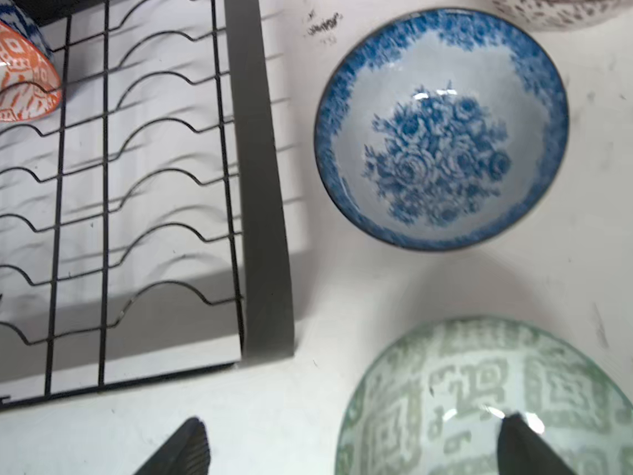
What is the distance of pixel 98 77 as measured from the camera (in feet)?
1.025

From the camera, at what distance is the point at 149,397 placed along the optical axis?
0.251 m

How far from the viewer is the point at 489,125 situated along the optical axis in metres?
0.201

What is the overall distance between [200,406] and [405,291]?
0.460ft

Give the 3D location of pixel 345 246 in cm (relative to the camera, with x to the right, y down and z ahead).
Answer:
(1.9, 0.4, 23.1)

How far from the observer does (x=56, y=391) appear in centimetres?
27.3

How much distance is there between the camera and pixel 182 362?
249 millimetres

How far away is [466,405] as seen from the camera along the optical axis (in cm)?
19.3

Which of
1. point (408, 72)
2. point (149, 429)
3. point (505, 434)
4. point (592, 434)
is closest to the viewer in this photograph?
point (505, 434)

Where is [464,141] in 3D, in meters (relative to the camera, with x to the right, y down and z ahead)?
(0.087, -0.053, 0.209)

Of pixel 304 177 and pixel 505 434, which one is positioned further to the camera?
pixel 304 177

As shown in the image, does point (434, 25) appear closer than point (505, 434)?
No

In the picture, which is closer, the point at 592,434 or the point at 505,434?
the point at 505,434

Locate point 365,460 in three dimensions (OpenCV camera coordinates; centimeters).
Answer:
(2.3, 9.2, 16.8)

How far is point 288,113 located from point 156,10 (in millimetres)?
139

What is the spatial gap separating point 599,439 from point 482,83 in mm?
167

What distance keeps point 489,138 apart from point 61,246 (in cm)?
30.0

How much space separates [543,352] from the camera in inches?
5.84

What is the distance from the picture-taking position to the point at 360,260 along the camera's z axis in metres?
0.226

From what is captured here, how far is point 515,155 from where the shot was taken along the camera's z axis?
0.610 ft

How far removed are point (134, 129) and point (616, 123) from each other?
0.324 meters

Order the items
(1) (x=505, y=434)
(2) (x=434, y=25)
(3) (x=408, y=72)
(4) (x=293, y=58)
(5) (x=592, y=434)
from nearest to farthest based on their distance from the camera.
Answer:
(1) (x=505, y=434) → (5) (x=592, y=434) → (2) (x=434, y=25) → (3) (x=408, y=72) → (4) (x=293, y=58)

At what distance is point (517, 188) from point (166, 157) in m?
0.234
